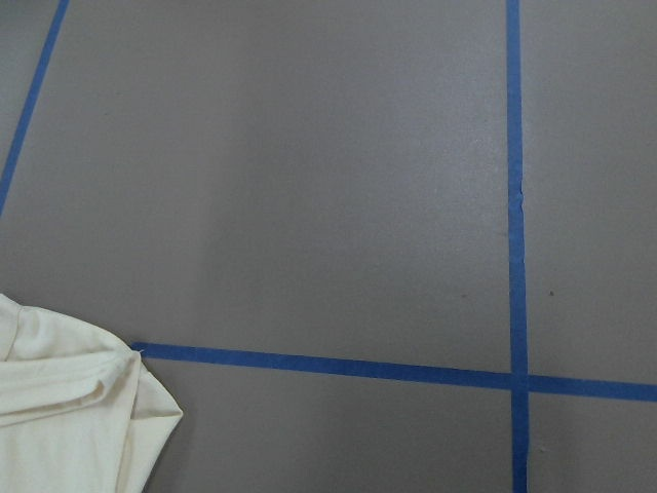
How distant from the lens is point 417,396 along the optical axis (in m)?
0.297

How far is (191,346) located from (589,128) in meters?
0.318

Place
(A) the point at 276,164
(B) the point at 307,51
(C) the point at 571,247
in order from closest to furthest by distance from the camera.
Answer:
(C) the point at 571,247
(A) the point at 276,164
(B) the point at 307,51

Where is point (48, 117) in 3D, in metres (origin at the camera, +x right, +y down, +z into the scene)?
(-0.238, -0.108, 0.402)

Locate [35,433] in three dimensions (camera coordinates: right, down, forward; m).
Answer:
(-0.195, 0.125, 0.313)

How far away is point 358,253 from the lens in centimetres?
33.0

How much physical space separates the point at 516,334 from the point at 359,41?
10.05 inches

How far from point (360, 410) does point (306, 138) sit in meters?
0.201

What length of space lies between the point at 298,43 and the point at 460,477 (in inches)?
13.37

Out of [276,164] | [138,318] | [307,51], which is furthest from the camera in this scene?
[307,51]

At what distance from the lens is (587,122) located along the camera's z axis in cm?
33.9

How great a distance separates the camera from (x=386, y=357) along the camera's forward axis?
30.6 centimetres

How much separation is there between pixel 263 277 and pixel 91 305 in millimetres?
127

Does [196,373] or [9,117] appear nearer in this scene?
[196,373]

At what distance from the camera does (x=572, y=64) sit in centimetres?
35.5

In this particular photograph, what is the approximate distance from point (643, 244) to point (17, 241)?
0.450 m

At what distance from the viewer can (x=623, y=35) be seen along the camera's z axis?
35.7 cm

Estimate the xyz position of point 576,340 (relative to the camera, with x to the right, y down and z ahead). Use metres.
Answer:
(0.153, 0.059, 0.295)

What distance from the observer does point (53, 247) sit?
1.188 feet

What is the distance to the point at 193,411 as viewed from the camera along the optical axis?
312 millimetres

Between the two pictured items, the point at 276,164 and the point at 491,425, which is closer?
the point at 491,425

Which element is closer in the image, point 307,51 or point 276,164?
point 276,164

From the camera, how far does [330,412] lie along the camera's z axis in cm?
30.1
